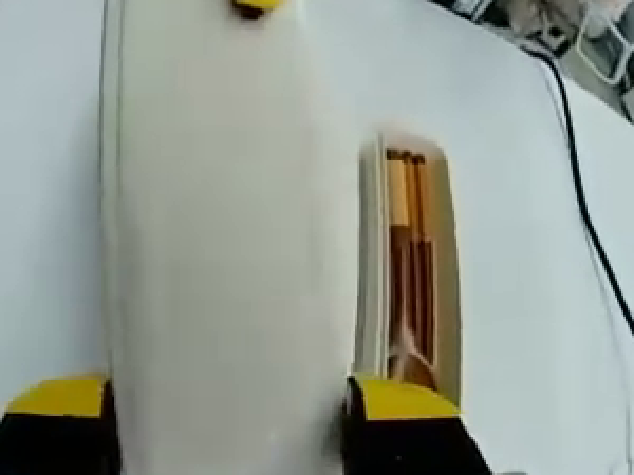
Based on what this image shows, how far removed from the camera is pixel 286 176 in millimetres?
100

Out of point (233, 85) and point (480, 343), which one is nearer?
point (233, 85)

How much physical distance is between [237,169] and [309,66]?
0.106ft

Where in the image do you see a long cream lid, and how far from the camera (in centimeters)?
[220,237], 9.2 centimeters

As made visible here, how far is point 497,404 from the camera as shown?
0.254 metres

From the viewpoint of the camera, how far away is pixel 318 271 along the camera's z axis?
0.102 meters

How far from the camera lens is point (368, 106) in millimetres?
301

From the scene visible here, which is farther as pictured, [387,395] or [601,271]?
[601,271]

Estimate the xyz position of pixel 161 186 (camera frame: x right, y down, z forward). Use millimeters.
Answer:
(-32, -10, 89)

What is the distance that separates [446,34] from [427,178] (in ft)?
0.675

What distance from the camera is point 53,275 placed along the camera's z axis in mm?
174

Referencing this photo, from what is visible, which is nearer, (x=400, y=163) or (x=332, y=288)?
(x=332, y=288)

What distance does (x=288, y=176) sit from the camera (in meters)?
0.101

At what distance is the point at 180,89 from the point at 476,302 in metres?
0.240

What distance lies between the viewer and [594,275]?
1.167 feet

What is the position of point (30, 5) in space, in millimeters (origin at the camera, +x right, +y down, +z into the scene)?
(-181, -150, 217)

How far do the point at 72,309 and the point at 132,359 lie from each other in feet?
0.364

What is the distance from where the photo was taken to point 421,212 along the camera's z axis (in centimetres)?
26.8
